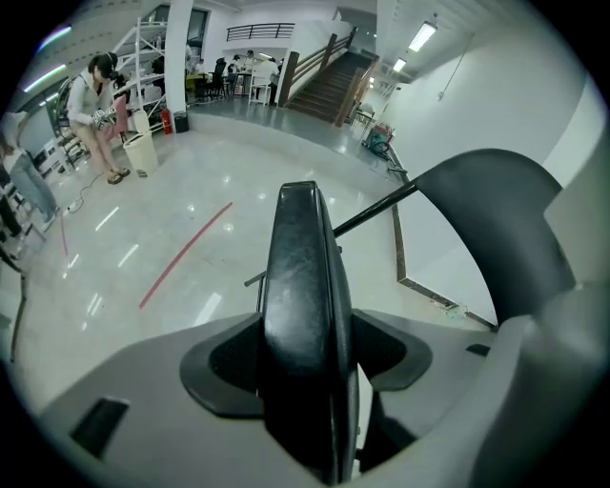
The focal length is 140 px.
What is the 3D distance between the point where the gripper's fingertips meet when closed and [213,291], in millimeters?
793

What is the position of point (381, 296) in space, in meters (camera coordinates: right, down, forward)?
(0.530, 0.392, 0.924)

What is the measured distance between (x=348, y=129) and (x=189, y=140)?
309.7 cm

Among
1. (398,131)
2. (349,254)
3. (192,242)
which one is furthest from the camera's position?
(398,131)

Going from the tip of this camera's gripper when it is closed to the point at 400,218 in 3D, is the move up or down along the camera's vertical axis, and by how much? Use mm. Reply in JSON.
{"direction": "up", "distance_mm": 304}

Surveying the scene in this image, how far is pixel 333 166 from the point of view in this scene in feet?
5.143

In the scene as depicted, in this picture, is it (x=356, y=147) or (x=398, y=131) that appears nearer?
(x=356, y=147)

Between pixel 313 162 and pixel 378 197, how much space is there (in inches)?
36.00

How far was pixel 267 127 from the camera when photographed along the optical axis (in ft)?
4.783

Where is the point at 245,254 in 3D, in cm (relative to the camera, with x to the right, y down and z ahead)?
(-38.0, 7.4, 84.5)

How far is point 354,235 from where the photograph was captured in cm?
118.1

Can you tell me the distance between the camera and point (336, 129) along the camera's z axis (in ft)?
7.595

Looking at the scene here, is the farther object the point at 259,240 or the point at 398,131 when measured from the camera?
the point at 398,131

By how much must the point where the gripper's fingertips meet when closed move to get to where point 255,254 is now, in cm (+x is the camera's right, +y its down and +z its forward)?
(-32.5, 2.7, 75.0)

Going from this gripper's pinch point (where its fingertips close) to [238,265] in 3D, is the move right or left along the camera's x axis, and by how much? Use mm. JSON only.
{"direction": "left", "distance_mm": 411}

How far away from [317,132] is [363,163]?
0.860 metres

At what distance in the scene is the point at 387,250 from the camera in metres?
1.201

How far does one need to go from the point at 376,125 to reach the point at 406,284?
8.008 feet

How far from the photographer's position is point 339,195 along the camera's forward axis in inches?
57.17

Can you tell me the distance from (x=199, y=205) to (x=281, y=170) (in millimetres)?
895

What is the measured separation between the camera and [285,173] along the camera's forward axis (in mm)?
1418

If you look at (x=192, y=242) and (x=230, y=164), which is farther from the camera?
(x=230, y=164)

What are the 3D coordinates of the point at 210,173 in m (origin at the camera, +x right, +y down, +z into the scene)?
(-0.926, -0.651, 1.149)

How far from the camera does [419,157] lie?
4.498 feet

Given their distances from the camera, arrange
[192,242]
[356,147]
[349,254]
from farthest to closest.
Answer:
[356,147], [349,254], [192,242]

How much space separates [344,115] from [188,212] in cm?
329.8

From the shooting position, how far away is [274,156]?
61.98 inches
